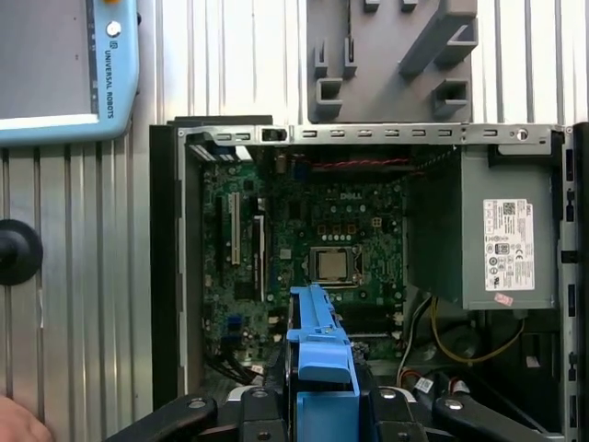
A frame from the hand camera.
Am I right that the point at <404, 80> is closer to the camera than the point at <543, 387>, or not? no
In this image, is the point at <34, 272> over 93 cm away from the camera? no
Looking at this photo, what's the depth of the point at <437, 308>? roughly 45.7 cm
What distance separates the point at <537, 393> from the camera? roughly 33.9 cm
what is distance of the point at <129, 79> to the camera roughly 42.0 cm
